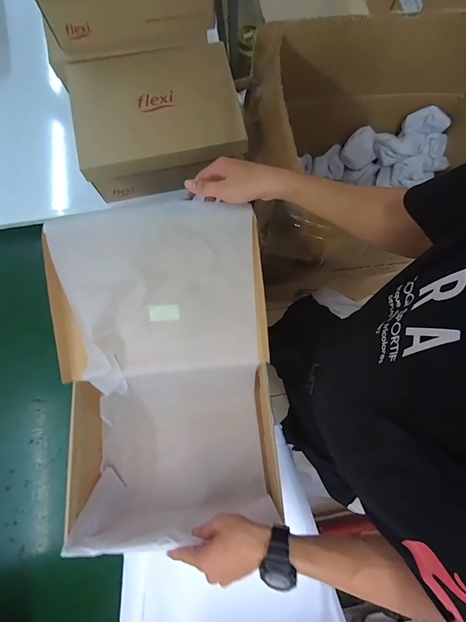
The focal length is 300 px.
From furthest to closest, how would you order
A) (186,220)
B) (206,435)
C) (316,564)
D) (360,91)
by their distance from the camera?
(360,91)
(206,435)
(186,220)
(316,564)

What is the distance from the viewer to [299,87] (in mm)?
750

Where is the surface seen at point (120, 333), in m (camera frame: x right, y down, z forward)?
(-0.189, 0.038, 0.506)

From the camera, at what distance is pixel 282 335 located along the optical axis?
0.627 meters

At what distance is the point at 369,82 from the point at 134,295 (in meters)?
0.789

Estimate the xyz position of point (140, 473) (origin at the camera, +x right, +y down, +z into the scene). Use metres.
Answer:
(-0.179, 0.315, 0.586)

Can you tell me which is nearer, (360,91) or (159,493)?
(159,493)

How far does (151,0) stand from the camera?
60.4 centimetres

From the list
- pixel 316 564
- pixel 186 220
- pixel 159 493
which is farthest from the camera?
pixel 159 493

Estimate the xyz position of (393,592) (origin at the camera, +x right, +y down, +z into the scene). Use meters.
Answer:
(0.186, 0.326, 0.350)

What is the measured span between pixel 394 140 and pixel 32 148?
1.077m

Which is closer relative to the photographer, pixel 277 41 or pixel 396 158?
pixel 277 41

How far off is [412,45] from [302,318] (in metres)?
0.644

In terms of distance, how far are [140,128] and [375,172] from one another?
26.08 inches

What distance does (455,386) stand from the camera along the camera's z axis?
0.182 metres

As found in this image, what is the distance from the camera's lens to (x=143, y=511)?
0.550 metres

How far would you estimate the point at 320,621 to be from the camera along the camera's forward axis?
57.2 cm

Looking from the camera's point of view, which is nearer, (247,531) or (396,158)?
(247,531)

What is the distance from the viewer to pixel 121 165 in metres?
0.603

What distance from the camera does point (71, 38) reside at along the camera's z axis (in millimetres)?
643

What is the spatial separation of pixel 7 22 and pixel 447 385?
1.265 metres

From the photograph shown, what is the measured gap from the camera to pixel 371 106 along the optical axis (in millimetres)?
825

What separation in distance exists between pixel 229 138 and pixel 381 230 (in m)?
0.374
